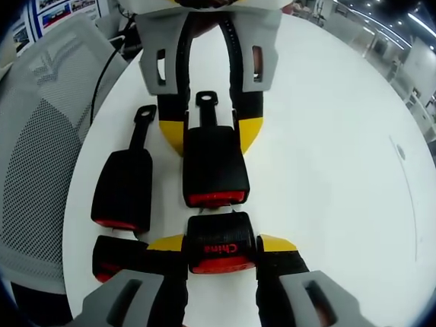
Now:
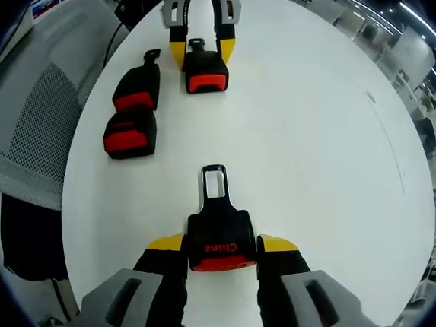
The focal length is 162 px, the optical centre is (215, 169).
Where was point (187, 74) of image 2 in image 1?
[189, 182]
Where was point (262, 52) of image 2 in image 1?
[294, 108]
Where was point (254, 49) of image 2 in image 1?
[283, 105]
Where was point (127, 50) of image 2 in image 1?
[119, 97]
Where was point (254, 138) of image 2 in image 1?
hidden
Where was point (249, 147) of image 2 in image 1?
hidden
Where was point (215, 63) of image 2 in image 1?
[233, 162]
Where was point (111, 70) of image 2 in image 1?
[98, 130]
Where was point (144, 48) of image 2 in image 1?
[140, 96]
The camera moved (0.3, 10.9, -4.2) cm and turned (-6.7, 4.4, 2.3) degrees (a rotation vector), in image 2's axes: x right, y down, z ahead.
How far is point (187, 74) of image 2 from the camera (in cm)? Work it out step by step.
In image 1: (189, 182)
Lens distortion: too large to triangulate
Depth by eye ≈ 16.4 cm
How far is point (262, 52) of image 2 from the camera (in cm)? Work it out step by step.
In image 1: (294, 108)
Lens distortion: too large to triangulate
Depth by eye ≈ 23.7 cm
